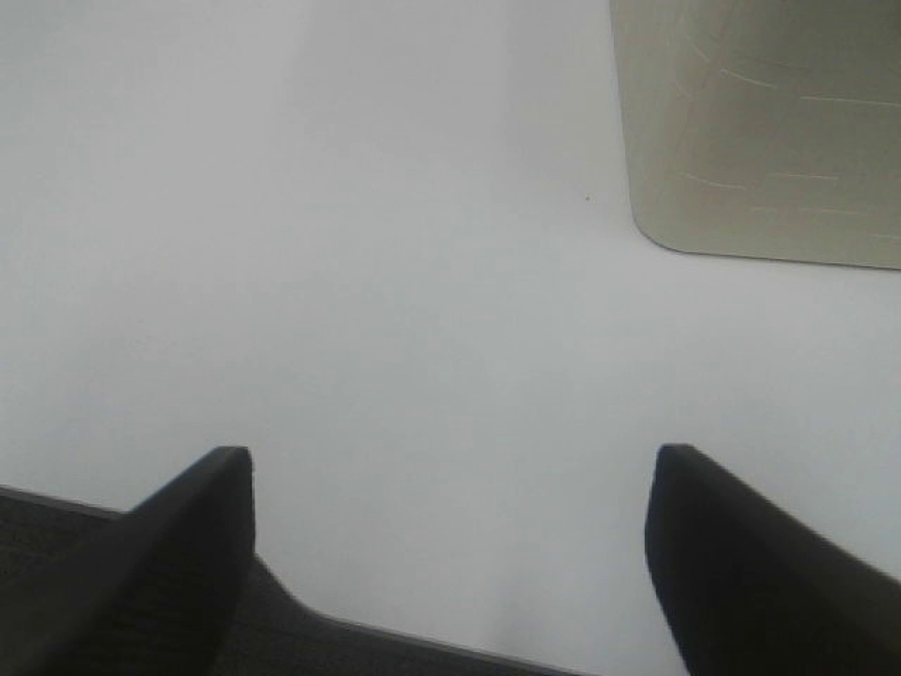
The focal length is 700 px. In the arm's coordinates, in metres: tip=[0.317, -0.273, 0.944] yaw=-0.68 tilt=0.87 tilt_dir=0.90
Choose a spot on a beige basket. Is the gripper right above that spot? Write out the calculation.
Beige basket: at (760, 127)
Where the gripper would land: (440, 625)
Offset right in the image ≈ 0.145 m
Offset up in the image ≈ 0.204 m
Image right, in the arm's axes = (cos(yaw), sin(yaw)) = (cos(-0.68), sin(-0.68)) = (0.778, -0.629)
Image up, in the arm's axes = (-sin(yaw), cos(yaw)) = (0.629, 0.778)
Move = offset right × image right + offset up × image up = 0.145 × (0.778, -0.629) + 0.204 × (0.629, 0.778) = (0.241, 0.068) m
New position = tip + move = (0.317, -0.273) + (0.241, 0.068) = (0.558, -0.205) m
Length of the move = √(0.241² + 0.068²) = 0.250 m
Lined up (within 0.02 m)? 0.250 ≥ 0.02, so no
